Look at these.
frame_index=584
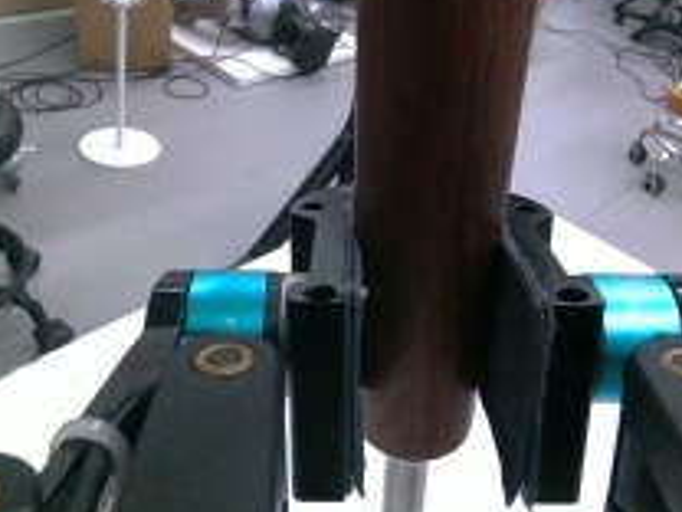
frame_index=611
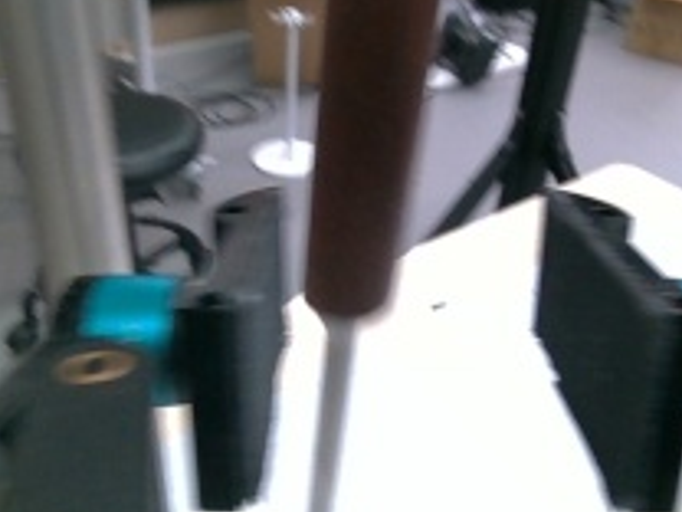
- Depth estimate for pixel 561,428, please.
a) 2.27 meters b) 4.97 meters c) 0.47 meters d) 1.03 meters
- c) 0.47 meters
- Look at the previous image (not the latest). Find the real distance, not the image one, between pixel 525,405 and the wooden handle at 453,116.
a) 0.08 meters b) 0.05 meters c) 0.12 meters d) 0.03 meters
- d) 0.03 meters
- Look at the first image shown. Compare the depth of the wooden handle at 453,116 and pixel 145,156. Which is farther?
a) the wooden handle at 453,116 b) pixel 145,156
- b) pixel 145,156
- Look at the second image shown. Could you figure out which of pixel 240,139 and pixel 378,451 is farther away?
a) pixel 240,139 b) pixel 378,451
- a) pixel 240,139
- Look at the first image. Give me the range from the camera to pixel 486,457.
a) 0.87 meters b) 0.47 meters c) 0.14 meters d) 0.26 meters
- b) 0.47 meters
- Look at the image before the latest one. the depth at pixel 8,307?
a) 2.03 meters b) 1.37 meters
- b) 1.37 meters
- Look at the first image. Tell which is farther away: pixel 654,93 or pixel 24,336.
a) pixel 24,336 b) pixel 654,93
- b) pixel 654,93
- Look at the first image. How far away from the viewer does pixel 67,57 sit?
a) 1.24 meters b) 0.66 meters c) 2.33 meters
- c) 2.33 meters
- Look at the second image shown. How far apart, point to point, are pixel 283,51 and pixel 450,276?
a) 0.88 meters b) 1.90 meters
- b) 1.90 meters
